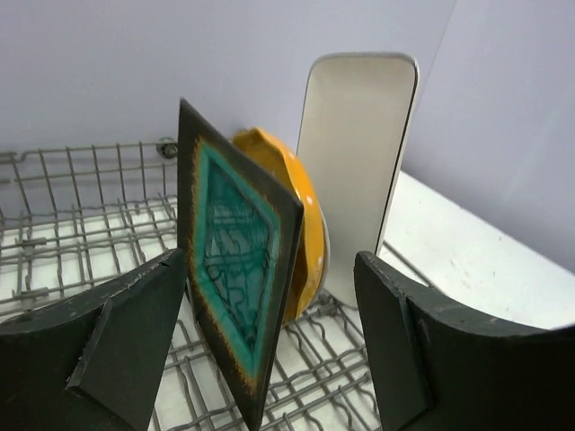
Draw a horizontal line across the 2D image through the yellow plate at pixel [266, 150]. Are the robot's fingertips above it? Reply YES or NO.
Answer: NO
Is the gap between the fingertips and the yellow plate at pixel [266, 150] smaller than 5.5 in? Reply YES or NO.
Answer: NO
